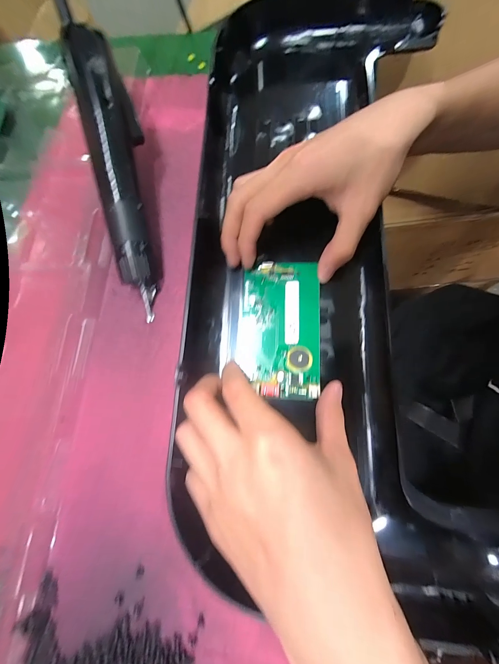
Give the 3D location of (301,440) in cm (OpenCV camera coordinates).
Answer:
(2.7, 5.6, 14.8)

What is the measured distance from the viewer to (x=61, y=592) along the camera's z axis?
200 mm

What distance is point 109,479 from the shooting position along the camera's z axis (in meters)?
0.216

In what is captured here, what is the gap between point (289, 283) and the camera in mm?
231

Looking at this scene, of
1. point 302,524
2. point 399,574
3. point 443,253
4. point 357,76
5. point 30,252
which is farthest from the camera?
point 443,253

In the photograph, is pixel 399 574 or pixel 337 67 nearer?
pixel 399 574

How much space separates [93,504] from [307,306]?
0.719ft

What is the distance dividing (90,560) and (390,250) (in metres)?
0.611

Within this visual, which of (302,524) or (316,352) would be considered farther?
(316,352)

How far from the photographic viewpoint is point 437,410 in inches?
13.18

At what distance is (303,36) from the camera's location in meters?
0.290

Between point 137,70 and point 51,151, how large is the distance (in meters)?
0.137

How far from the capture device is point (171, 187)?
0.284m

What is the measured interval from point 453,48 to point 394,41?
0.082m

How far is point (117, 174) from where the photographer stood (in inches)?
8.91

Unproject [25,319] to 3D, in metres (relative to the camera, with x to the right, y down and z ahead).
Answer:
(-0.201, -0.011, 0.258)

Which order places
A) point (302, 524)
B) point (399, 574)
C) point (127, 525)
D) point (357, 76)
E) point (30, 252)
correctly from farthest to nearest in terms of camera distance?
1. point (357, 76)
2. point (30, 252)
3. point (127, 525)
4. point (399, 574)
5. point (302, 524)

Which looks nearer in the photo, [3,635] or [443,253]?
[3,635]

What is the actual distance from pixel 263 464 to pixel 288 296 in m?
0.131

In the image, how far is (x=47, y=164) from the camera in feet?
1.038

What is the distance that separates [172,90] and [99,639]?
48.2 centimetres

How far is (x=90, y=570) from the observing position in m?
0.202

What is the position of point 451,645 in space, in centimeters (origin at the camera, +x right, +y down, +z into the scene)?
(9.7, 15.1, 13.8)
